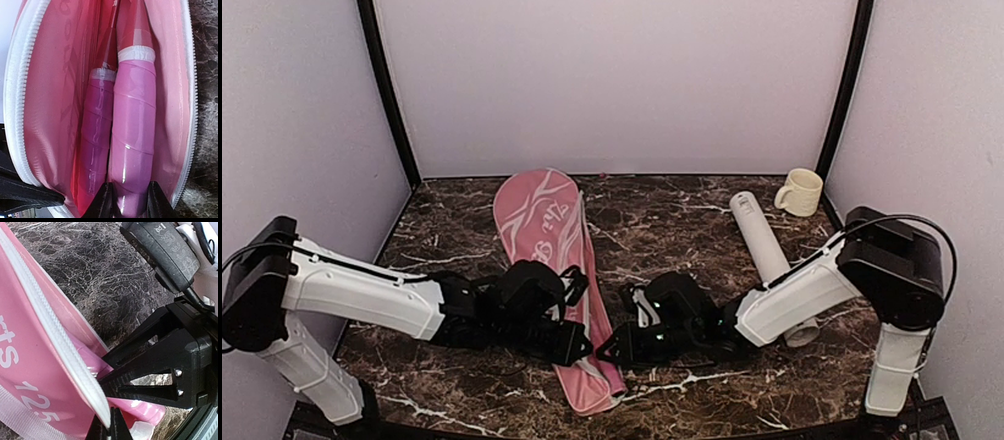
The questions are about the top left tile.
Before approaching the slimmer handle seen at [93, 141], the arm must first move 23 mm to the left and 28 mm up.
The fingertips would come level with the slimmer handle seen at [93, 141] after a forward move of 15 mm.
